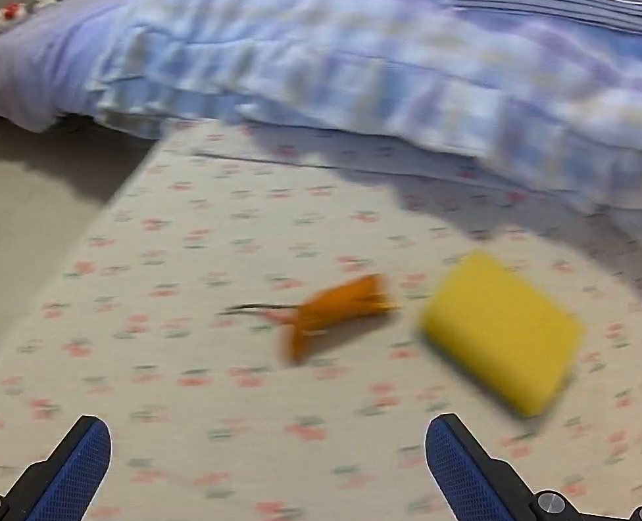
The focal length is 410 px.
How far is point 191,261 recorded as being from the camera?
0.861 ft

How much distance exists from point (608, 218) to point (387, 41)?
23.3 centimetres

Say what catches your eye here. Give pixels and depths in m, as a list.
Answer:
- orange scrap (333, 315): 0.210 m
- cherry-print tablecloth (201, 404): 0.196 m
- yellow sponge (504, 332): 0.191 m
- blue checked quilt (398, 43): 0.264 m

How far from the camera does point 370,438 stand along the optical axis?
0.609 ft

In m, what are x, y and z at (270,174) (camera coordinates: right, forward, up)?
(-0.040, 0.323, 0.070)

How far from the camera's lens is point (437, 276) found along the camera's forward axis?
254 millimetres

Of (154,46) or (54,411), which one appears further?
(154,46)

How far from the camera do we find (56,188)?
2.826 ft

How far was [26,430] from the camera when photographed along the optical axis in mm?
176

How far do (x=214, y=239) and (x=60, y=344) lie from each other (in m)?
0.128

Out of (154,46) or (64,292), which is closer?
(64,292)

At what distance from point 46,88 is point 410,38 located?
0.798 meters

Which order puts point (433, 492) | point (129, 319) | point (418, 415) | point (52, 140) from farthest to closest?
point (52, 140) > point (129, 319) > point (418, 415) > point (433, 492)

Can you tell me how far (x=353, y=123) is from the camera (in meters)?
0.293

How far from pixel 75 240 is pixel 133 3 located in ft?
1.717

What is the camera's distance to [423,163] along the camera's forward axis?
313mm

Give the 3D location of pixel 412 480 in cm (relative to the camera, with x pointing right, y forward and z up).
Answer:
(4.7, 17.1, -10.3)

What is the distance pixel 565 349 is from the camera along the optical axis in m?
0.184
